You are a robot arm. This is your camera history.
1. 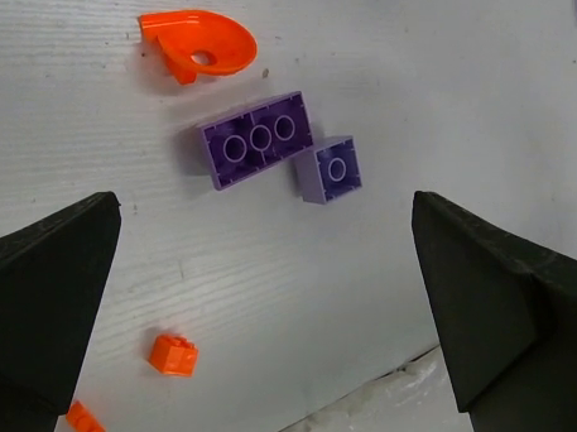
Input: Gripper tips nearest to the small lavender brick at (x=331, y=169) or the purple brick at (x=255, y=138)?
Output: The purple brick.
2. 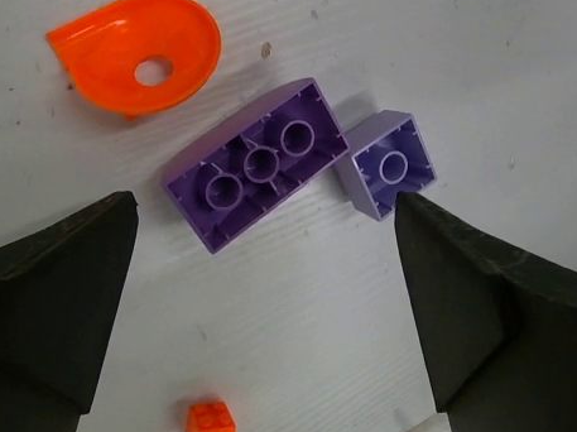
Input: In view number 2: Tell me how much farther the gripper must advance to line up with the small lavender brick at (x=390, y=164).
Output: 3.7 centimeters.
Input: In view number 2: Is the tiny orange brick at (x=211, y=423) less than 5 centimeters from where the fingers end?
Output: No.
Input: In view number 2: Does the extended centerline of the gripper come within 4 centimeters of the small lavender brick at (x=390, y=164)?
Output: No.
